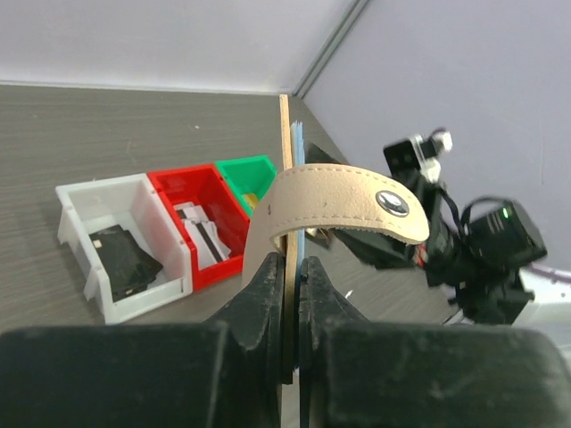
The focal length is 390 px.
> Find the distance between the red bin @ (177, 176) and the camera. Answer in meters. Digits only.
0.607
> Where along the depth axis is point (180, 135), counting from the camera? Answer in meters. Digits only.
0.765
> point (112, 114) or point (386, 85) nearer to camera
point (112, 114)
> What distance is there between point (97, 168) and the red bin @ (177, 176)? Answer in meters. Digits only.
0.134
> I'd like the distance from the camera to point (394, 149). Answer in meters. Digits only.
0.432
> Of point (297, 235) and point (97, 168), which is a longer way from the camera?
point (97, 168)
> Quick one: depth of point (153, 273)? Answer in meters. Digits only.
0.554
